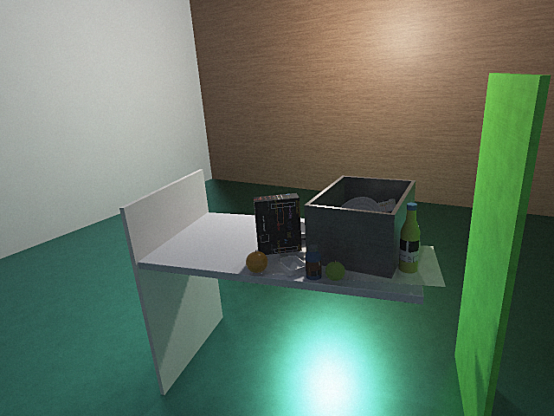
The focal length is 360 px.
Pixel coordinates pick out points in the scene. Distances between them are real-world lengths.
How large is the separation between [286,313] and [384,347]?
57.7 cm

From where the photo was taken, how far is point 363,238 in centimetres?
117.6

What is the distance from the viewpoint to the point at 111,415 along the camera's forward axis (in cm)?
153.3

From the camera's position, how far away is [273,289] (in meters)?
2.364

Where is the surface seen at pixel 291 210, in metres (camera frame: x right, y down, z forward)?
(0.053, 0.008, 1.345)

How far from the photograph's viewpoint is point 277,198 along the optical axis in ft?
4.386

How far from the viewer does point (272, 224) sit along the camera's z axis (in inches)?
53.32

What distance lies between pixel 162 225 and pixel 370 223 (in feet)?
2.870

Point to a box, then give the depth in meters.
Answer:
[278,224], 1.356 meters

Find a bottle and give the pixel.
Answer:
(313, 263)

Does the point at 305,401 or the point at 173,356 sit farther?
the point at 173,356

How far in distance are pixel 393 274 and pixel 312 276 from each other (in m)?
0.264

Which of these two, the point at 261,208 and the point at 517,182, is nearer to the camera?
the point at 517,182

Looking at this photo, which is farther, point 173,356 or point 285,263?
point 173,356

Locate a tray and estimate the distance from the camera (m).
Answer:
(292, 264), 1.300 m

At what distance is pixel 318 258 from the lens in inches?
46.34

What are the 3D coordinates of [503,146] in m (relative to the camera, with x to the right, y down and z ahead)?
(0.664, -0.179, 1.069)

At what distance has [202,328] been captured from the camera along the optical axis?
6.238 ft

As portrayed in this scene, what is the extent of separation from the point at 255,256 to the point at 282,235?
0.578 feet

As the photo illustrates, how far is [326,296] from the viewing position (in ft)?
7.388
